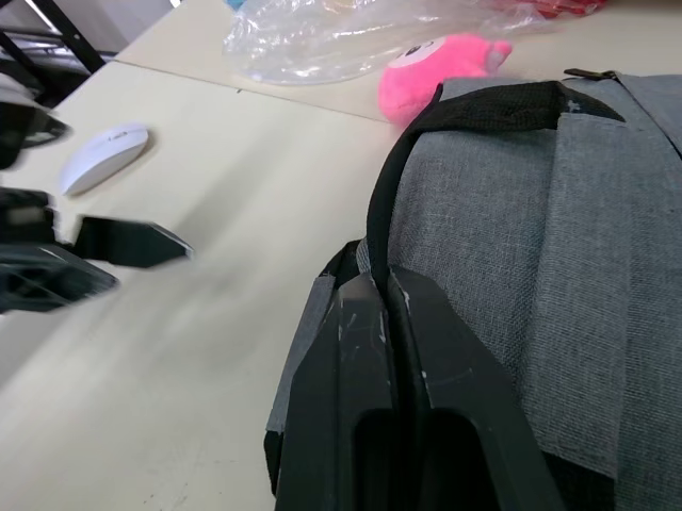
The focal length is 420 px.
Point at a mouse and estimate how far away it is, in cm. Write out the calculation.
Pixel: (102, 157)
Edges: (61, 184), (147, 128)
Span in pixels = sqrt((147 - 61)^2 + (184 - 128)^2) = 103 px
True span ≈ 10.6 cm
Depth = focal length * true span / span in pixels = 420 * 10.6 / 103 = 43.2 cm
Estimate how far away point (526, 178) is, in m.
0.119
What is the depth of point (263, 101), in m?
0.417
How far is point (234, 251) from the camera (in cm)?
31.0
